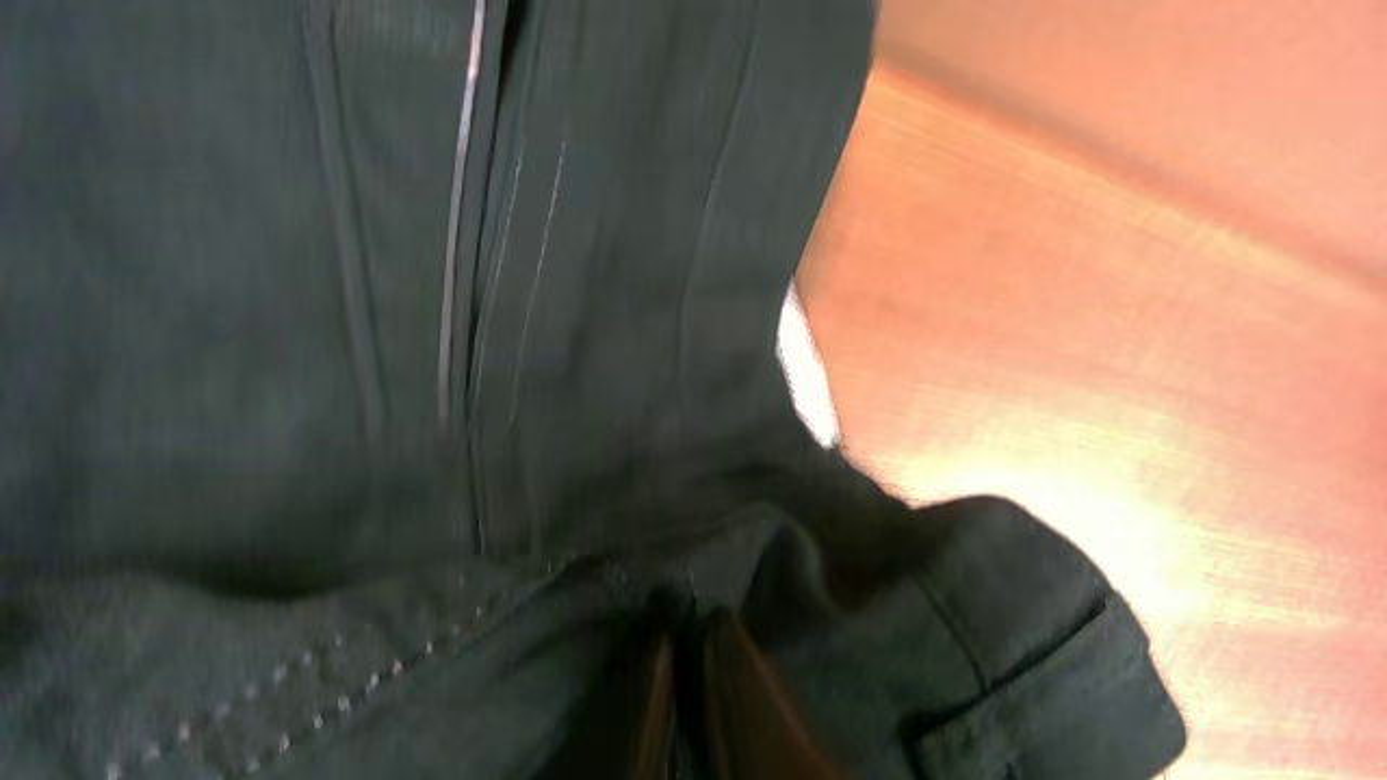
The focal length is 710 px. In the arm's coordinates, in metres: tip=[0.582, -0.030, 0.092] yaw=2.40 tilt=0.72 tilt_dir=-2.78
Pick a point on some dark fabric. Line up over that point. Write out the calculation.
Dark fabric: at (369, 490)
Spot straight below the gripper: (557, 578)
Gap right in the image ≈ -0.047 m
Gap up in the image ≈ 0.022 m
Image right, in the arm's axes = (cos(yaw), sin(yaw)) = (cos(2.40), sin(2.40)) = (-0.737, 0.675)
Image up, in the arm's axes = (-sin(yaw), cos(yaw)) = (-0.675, -0.737)
Move = gap right × image right + gap up × image up = -0.047 × (-0.737, 0.675) + 0.022 × (-0.675, -0.737) = (0.020, -0.048) m
Target = tip + move = (0.582, -0.030) + (0.020, -0.048) = (0.602, -0.078) m
Distance to move = √(0.020² + (-0.048)²) = 0.052 m
Lined up to begin with (within 0.02 m)? 0.052 ≥ 0.02, so no
